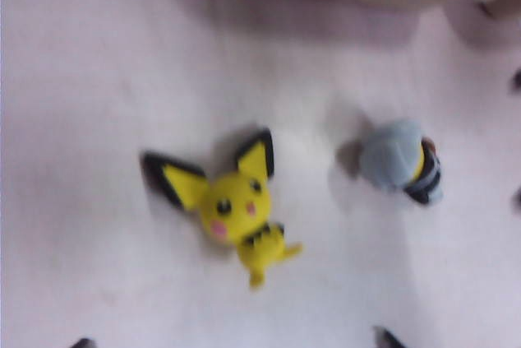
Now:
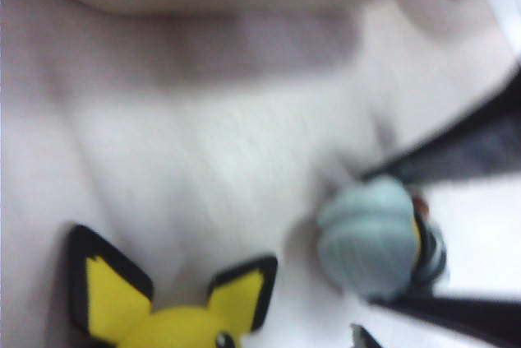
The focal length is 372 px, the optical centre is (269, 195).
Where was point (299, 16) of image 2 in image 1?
[353, 43]
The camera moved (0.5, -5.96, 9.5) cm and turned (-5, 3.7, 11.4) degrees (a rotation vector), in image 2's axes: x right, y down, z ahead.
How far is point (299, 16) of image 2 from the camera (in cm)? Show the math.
Match in image 1: (353, 43)
Lens distortion: small
With the camera's turn undone = (353, 43) rotated by (5, -3.7, -11.4) degrees = (295, -6)
Disparity in y = -6 − 16 = -22 px
Pixels from centre = -6 − 195 = -201 px
Depth = (focal length × move down − pixels from centre × move ahead) / disparity = (372 × (-5.96) − (-201) × 9.5) / (-22) = (-2217.12 − (-1909.5)) / (-22) = -307.62 / (-22) = 14.0 cm
